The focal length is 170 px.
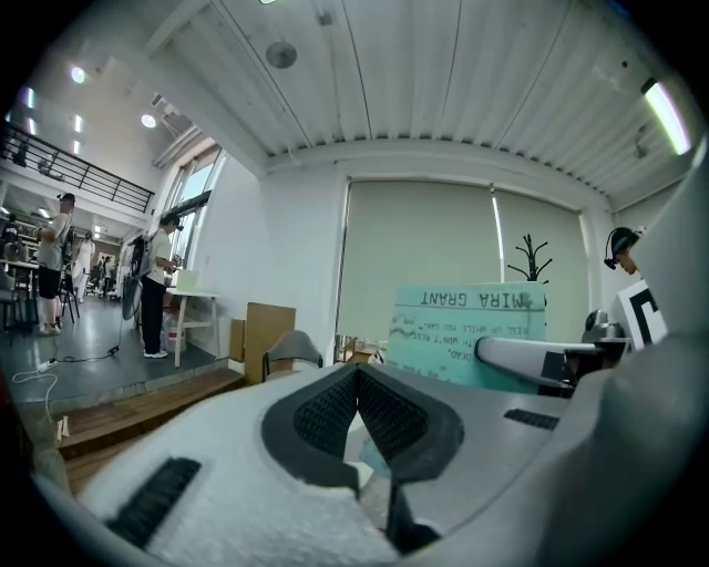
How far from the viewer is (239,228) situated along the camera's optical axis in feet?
6.14

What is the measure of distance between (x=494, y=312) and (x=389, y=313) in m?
1.53

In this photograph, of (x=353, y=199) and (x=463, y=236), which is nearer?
(x=463, y=236)

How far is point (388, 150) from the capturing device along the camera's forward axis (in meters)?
1.48

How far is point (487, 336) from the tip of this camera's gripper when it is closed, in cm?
12.9

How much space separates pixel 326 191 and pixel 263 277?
1185mm

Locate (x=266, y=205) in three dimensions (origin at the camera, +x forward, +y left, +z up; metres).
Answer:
(1.819, 1.094, 0.977)

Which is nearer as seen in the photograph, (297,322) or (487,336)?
(487,336)

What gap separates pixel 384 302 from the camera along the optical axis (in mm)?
1647

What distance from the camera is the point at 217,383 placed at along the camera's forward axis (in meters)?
1.18

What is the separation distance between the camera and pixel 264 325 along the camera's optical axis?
1617 mm

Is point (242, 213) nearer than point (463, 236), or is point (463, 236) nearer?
point (463, 236)

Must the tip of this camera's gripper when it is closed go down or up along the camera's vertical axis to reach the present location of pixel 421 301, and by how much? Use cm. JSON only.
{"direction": "up", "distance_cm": 3.1}

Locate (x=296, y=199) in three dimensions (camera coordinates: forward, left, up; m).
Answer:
(1.740, 0.669, 0.968)

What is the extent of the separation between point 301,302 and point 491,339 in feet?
5.32

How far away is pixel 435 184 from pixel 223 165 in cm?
349.5

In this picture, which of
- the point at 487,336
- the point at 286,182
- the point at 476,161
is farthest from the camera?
the point at 286,182

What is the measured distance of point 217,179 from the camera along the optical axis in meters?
2.14

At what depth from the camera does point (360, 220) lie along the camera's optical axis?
176.9cm

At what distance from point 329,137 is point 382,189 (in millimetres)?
865

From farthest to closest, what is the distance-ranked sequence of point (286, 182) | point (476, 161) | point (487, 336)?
point (286, 182)
point (476, 161)
point (487, 336)

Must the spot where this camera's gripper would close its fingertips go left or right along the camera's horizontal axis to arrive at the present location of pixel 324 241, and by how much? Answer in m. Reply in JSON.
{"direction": "left", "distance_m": 0.314}

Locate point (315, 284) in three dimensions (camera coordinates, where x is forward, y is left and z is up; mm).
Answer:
(1596, 385, -1)

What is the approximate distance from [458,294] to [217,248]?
2742mm

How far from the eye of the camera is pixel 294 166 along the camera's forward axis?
70.15 inches

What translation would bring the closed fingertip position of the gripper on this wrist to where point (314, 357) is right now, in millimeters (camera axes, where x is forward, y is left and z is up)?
(1320, 379, -616)

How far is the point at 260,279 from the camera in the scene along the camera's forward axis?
1722mm
